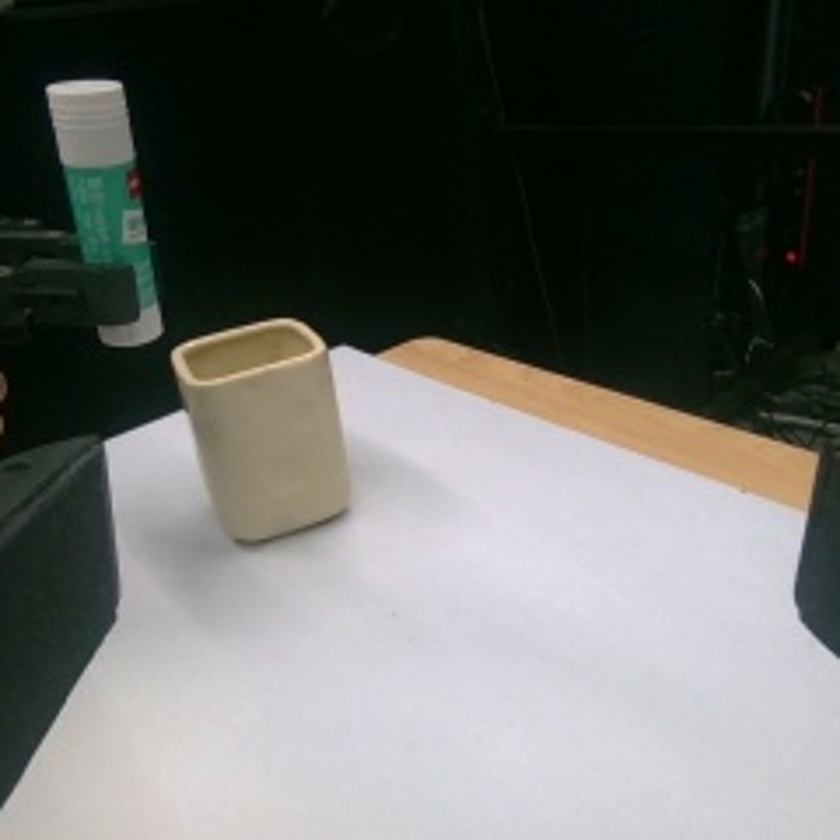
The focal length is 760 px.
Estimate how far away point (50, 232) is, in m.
0.33
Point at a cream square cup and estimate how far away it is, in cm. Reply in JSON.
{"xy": [264, 432], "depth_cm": 41.8}
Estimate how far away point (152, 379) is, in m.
1.18
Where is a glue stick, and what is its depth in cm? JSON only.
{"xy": [103, 194], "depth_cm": 27.4}
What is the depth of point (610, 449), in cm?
49.7
